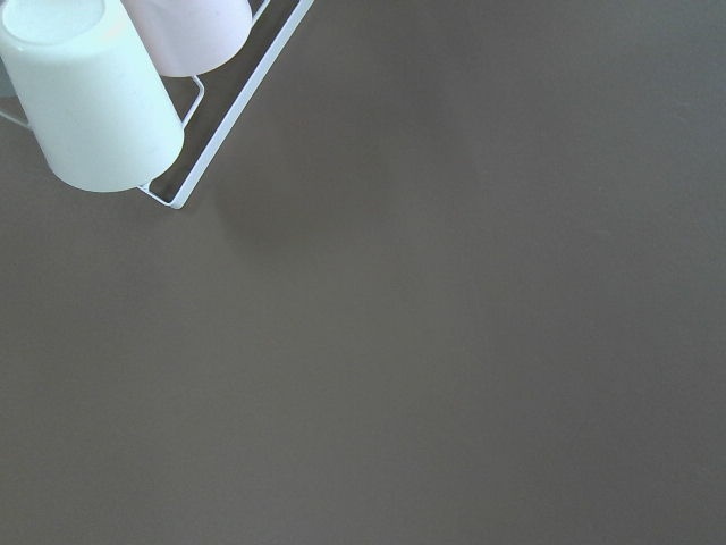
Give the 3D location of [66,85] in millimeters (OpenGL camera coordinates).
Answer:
(-135, 86, -239)

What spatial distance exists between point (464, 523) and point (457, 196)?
0.715 feet

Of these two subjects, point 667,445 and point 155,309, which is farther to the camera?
point 155,309

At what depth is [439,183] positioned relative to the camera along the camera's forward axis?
36.4cm

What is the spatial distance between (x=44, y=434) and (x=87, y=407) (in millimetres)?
39

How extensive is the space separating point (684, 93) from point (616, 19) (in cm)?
6.8

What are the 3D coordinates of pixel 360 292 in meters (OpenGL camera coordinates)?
(-0.002, -0.012, -0.366)

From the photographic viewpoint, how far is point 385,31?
0.38m

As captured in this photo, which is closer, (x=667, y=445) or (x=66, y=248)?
(x=667, y=445)

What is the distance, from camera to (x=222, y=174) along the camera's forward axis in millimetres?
383

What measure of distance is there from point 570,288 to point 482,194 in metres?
0.09

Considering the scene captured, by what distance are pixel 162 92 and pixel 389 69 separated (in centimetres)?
16.4

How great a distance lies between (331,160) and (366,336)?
4.98 inches

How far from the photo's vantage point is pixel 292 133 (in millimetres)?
379

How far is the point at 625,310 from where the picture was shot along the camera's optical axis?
34.5 centimetres

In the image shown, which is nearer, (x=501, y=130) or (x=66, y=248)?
(x=501, y=130)

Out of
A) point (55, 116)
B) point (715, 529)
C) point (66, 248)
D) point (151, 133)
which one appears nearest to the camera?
point (55, 116)

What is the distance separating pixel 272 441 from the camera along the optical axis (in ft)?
1.20

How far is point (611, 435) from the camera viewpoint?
1.116 feet

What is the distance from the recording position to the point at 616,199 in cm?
35.0

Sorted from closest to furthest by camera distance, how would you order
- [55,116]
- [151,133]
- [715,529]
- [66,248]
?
1. [55,116]
2. [151,133]
3. [715,529]
4. [66,248]

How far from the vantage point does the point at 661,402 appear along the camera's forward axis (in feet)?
1.11

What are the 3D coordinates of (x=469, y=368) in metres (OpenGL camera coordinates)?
(0.071, -0.062, -0.354)
